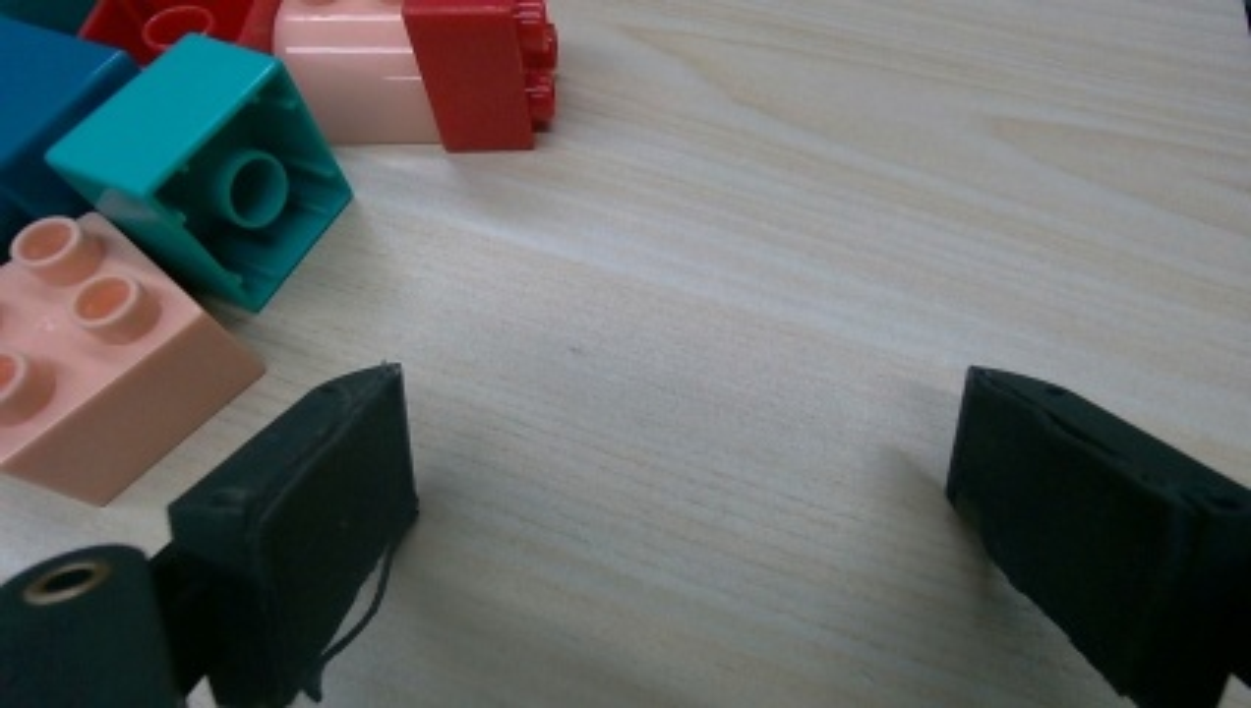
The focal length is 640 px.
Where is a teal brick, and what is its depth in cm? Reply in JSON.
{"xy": [208, 163], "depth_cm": 10.1}
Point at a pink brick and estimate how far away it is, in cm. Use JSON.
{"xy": [89, 361], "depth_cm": 9.1}
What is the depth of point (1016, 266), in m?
0.122
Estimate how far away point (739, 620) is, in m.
0.093
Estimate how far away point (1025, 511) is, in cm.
7.6
